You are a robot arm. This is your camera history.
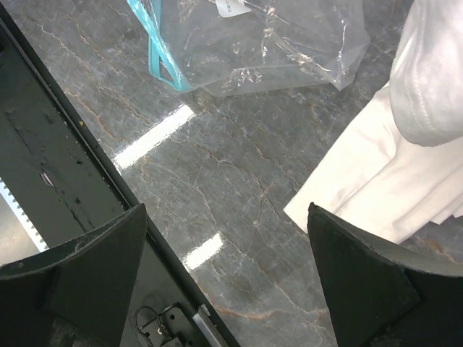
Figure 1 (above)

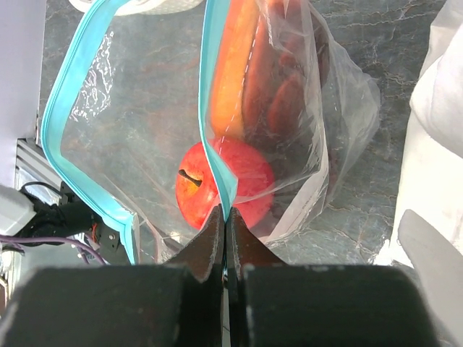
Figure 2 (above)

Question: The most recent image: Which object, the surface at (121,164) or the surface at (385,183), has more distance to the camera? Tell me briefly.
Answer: My answer is the surface at (121,164).

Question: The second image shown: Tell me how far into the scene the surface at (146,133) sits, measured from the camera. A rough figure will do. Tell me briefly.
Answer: Looks like 19 inches.

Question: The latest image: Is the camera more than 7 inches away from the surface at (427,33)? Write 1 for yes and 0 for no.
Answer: 1

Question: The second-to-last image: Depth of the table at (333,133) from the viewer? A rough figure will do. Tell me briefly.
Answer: It's about 14 inches away.

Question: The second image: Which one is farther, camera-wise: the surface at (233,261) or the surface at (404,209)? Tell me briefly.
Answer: That's the surface at (404,209).

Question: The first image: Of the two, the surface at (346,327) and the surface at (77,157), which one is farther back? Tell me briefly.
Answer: The surface at (77,157).

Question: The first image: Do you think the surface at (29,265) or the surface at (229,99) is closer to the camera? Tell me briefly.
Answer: The surface at (29,265), it seems.

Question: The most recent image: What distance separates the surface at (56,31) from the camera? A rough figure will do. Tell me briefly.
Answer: Somewhere near 22 inches.

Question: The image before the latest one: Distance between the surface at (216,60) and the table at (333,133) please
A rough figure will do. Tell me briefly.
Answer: Looks like 7 inches.

